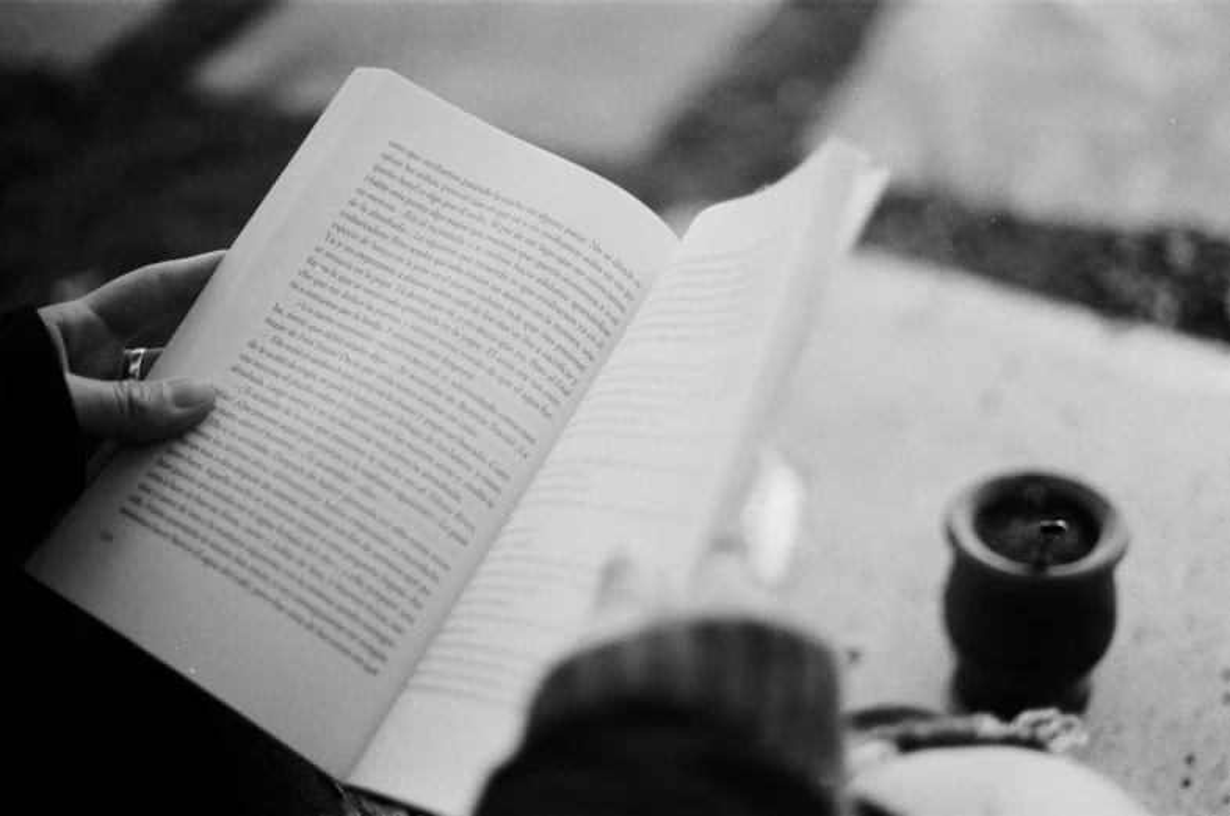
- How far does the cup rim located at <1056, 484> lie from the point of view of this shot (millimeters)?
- 677 millimeters
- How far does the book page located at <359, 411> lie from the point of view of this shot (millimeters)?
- 587 millimeters
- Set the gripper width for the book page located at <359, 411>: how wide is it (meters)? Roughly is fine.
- 0.13 meters
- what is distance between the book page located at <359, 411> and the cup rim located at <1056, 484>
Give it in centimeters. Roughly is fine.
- 28 centimeters
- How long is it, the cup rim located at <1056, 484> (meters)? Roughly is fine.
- 0.07 meters
